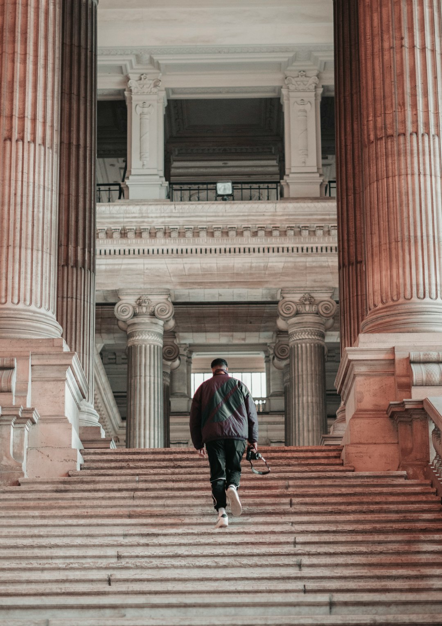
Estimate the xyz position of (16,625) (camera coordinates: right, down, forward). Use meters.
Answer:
(-1.21, 1.86, 6.48)

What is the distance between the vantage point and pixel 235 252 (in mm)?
25625

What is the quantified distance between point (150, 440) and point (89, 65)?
9.59 m

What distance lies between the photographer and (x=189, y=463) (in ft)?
36.8

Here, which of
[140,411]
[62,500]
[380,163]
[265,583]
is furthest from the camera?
[140,411]

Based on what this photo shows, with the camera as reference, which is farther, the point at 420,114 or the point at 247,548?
the point at 420,114

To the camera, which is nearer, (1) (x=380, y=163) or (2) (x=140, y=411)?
(1) (x=380, y=163)

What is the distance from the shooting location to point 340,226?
16422 millimetres

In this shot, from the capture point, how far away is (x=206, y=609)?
7008mm

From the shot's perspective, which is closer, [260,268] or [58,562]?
[58,562]

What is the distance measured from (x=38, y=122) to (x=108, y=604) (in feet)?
23.3

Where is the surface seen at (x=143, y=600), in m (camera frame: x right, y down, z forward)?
(-0.50, 1.86, 7.02)

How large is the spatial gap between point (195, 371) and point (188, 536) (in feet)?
87.0

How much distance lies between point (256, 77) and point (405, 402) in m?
18.5

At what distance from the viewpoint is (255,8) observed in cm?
2625

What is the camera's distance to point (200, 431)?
913cm

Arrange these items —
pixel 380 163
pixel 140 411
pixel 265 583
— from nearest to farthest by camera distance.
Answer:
pixel 265 583
pixel 380 163
pixel 140 411

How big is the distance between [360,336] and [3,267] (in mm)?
4014

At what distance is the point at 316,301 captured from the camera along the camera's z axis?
25.3 m

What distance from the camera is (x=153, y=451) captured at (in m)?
11.9

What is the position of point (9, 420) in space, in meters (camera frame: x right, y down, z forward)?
(-2.11, 1.08, 10.91)

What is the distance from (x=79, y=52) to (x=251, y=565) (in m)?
11.8

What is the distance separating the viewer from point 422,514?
355 inches
